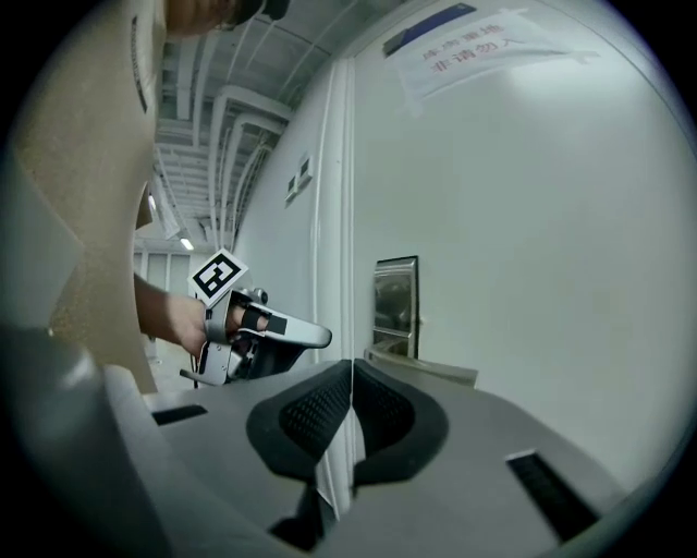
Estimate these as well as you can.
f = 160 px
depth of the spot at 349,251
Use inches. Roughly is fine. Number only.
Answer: 12
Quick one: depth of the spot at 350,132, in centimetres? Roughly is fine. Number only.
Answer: 33
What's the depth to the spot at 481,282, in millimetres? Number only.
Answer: 150
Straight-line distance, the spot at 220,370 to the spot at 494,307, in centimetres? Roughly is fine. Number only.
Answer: 30
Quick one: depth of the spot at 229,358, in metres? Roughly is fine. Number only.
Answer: 0.14
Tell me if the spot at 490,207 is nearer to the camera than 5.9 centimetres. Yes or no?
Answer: no
